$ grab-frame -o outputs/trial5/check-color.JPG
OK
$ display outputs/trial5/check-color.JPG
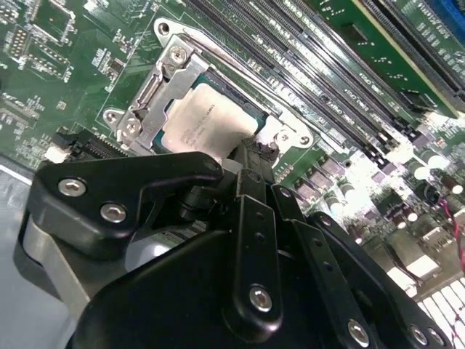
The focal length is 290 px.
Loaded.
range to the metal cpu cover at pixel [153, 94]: 148mm
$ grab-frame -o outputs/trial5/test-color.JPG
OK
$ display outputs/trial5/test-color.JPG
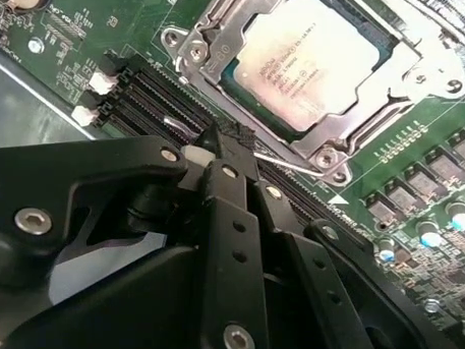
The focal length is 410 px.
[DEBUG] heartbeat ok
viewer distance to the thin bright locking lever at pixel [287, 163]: 184mm
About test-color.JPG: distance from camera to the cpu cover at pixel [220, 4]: 150mm
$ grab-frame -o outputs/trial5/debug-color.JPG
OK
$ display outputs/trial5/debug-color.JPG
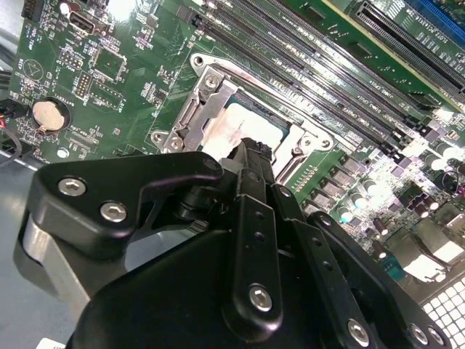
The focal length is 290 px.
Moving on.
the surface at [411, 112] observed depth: 170mm
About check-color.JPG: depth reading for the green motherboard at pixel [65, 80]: 151mm
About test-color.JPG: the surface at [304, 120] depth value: 165mm
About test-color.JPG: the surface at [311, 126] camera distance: 166mm
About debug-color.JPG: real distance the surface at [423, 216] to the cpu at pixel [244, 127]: 137mm
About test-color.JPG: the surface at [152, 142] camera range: 110mm
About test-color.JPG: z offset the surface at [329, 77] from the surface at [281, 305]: 67mm
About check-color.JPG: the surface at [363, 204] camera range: 187mm
